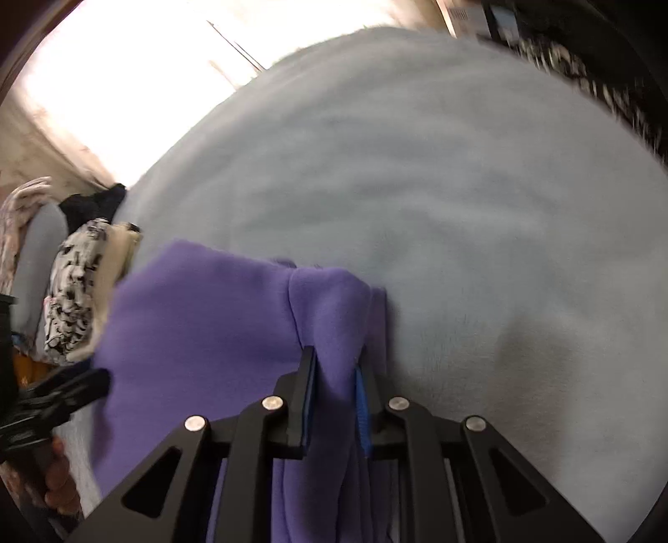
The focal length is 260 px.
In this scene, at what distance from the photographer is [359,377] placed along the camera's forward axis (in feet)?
0.31

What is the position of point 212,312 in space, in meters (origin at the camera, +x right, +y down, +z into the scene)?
(-0.075, 0.015, 0.143)

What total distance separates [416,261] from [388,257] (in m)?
0.02

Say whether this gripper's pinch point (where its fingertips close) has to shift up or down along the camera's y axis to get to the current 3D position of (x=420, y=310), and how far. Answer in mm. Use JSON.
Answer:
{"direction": "up", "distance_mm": 24}

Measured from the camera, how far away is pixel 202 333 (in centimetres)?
14.0

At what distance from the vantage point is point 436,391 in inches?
4.49

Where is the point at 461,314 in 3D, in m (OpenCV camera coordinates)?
(0.067, 0.014, 0.125)

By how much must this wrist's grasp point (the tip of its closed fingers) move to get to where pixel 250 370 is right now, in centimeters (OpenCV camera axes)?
(-5.0, 1.1, 0.7)

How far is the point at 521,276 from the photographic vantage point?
0.379 feet

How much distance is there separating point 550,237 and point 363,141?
193 mm

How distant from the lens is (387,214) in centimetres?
17.4

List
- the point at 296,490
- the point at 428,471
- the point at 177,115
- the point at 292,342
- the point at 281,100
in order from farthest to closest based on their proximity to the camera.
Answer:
the point at 177,115 → the point at 281,100 → the point at 292,342 → the point at 296,490 → the point at 428,471

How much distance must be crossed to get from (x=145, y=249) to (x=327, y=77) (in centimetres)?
47.2

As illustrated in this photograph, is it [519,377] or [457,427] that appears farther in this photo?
[519,377]

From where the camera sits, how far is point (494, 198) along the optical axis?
0.464 feet

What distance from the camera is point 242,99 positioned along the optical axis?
53.2 cm

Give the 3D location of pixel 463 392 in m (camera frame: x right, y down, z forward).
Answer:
(0.063, 0.051, 0.108)

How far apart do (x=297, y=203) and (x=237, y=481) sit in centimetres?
22.0

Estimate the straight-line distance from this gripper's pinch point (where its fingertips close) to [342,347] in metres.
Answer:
0.02

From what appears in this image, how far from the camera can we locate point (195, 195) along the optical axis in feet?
1.20

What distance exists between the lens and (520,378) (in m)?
0.10

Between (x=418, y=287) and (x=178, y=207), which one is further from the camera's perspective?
(x=178, y=207)

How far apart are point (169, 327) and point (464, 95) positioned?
353 millimetres

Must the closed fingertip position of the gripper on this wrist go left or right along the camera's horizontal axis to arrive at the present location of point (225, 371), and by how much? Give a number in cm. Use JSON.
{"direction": "left", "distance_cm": 6.6}

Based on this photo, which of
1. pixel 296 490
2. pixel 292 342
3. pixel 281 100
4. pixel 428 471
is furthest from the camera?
pixel 281 100

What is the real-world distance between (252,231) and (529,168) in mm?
250

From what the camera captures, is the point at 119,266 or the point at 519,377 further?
the point at 119,266
